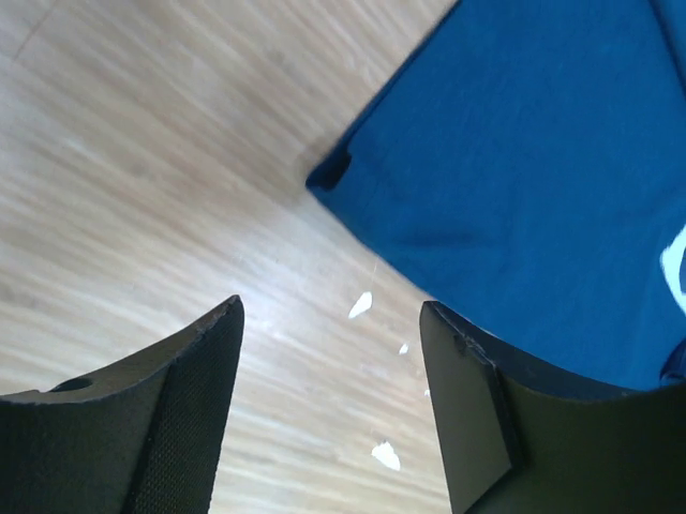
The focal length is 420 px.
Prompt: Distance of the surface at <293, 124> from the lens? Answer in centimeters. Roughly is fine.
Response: I'd say 18 cm.

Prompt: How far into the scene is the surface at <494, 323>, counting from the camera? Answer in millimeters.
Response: Close to 274 mm.

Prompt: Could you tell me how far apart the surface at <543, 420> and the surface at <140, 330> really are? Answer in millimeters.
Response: Roughly 174 mm in a straight line.

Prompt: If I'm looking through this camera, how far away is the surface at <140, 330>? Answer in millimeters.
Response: Roughly 187 mm.

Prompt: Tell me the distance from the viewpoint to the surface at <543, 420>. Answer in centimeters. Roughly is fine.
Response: About 6 cm.

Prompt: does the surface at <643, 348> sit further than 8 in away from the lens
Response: Yes.

